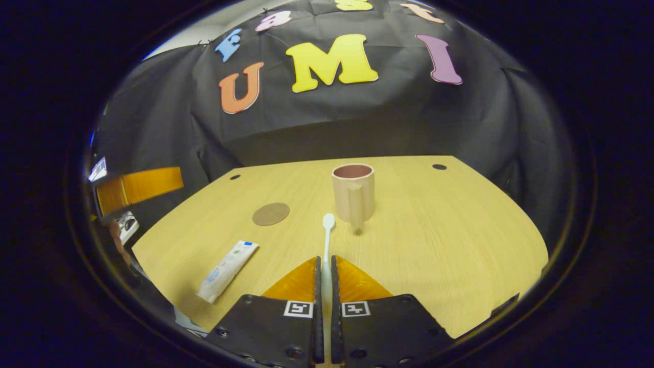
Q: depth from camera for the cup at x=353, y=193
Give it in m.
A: Somewhere near 0.226 m.
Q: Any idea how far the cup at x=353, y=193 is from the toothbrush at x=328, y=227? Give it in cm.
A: Close to 7.4 cm.
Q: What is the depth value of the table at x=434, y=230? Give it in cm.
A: The depth is 22.7 cm.
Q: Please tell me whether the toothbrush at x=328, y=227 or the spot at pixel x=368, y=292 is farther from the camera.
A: The toothbrush at x=328, y=227.
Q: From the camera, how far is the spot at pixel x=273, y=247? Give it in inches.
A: Its depth is about 9.9 in.
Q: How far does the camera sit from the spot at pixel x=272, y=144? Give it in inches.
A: Roughly 27.7 in.
